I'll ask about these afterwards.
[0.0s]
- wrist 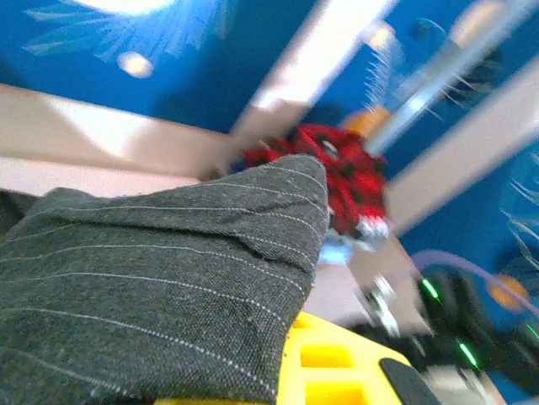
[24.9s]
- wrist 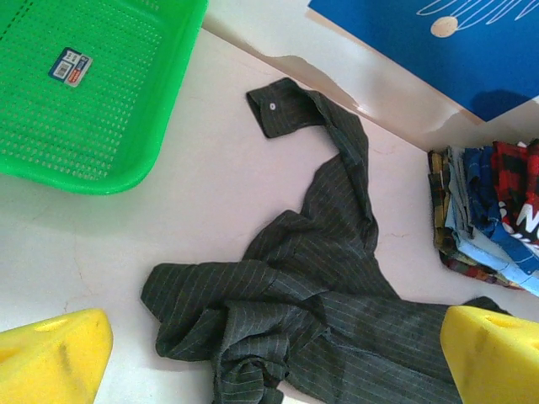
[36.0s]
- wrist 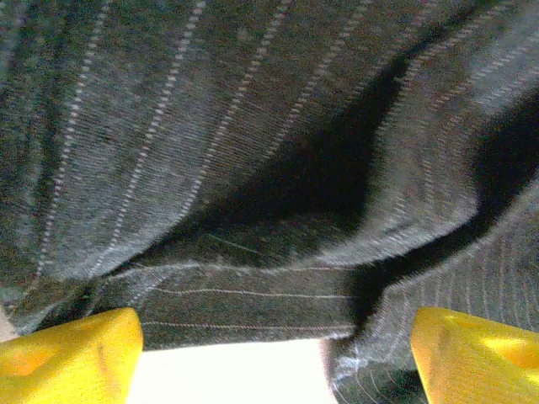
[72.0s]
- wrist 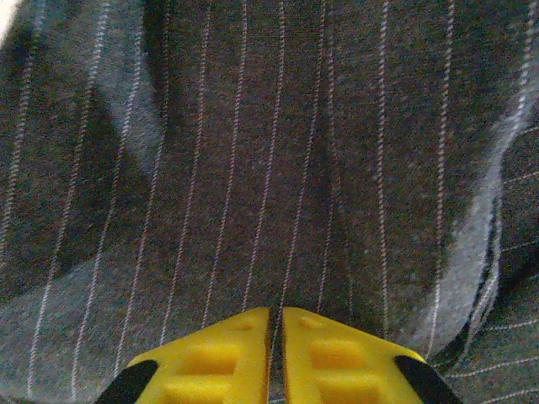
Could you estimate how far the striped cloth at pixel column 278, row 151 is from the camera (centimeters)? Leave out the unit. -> 10.4
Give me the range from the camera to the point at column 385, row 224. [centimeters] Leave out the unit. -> 8.0
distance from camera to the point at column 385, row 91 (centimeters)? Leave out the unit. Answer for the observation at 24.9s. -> 62.1
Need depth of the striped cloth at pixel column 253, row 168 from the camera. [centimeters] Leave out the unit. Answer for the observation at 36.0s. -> 7.8
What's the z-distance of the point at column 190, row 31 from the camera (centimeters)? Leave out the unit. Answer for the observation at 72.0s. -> 10.3
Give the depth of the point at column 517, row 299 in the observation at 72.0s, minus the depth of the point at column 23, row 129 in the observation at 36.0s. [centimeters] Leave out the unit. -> 3.1
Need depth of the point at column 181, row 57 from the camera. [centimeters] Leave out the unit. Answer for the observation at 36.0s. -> 6.2
